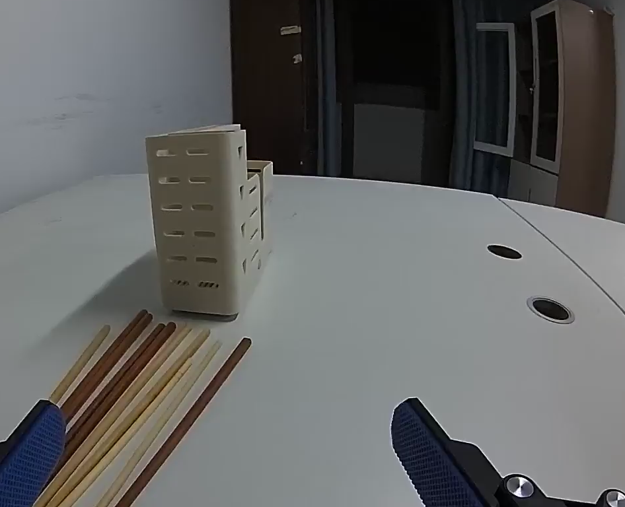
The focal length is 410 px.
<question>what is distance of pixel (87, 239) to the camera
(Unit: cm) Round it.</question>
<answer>approximately 56 cm</answer>
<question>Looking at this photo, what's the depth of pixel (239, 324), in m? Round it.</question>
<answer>approximately 0.36 m</answer>
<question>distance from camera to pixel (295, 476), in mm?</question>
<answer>approximately 204 mm</answer>
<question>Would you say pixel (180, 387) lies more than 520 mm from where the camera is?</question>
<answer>nope</answer>
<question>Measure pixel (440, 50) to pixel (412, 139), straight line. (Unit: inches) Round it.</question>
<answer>approximately 34 in</answer>
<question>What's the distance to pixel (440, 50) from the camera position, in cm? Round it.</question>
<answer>approximately 304 cm</answer>
